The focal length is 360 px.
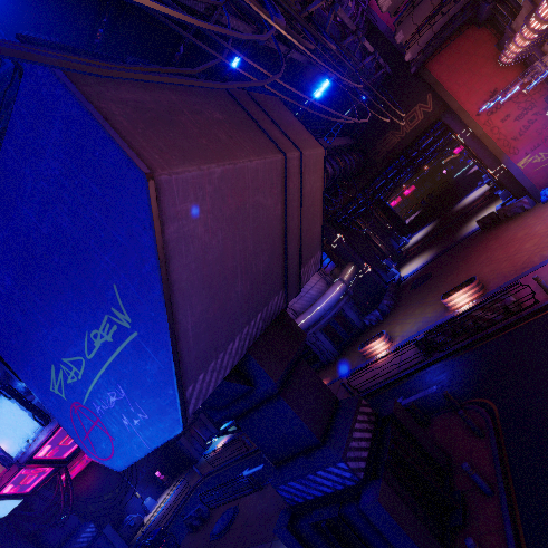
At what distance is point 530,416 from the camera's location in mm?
11521

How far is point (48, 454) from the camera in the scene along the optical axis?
38.2ft

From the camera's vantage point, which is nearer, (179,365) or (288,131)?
(179,365)

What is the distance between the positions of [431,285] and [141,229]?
26337 mm

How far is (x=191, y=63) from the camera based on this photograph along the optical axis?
1760 centimetres

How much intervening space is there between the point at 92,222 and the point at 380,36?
3050 centimetres

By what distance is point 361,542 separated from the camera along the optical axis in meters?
9.48

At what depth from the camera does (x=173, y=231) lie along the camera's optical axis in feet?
20.0

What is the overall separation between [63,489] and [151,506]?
21574 mm

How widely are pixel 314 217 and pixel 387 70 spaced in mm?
17413

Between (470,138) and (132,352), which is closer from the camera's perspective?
(132,352)

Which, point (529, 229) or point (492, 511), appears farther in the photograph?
point (529, 229)

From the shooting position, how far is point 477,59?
2470 cm

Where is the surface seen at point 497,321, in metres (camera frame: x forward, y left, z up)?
(16.85, -10.21, -2.22)

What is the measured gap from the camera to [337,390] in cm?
2391

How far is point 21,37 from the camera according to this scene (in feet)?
20.6

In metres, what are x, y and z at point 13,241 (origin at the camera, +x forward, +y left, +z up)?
(7.10, 5.34, 0.66)

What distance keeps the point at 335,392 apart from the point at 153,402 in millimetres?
18761

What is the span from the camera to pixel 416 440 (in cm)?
1148

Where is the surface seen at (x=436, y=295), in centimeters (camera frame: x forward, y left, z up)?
(2527, -1123, -150)

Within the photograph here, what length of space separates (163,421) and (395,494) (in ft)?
20.9

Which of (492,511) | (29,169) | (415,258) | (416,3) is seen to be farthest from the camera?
(415,258)

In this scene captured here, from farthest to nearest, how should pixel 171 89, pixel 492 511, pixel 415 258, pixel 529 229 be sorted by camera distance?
pixel 415 258 > pixel 529 229 > pixel 492 511 > pixel 171 89
